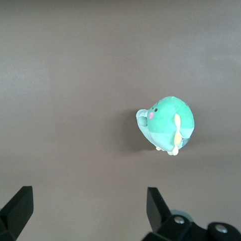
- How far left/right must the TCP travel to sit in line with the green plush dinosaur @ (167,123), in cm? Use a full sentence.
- The left/right displacement of the green plush dinosaur @ (167,123) relative to the tool tip is 14.6 cm to the right.
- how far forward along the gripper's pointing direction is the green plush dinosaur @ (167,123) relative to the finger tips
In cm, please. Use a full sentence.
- Only counting the approach direction, the green plush dinosaur @ (167,123) is forward of the fingertip plane by 25.4 cm.
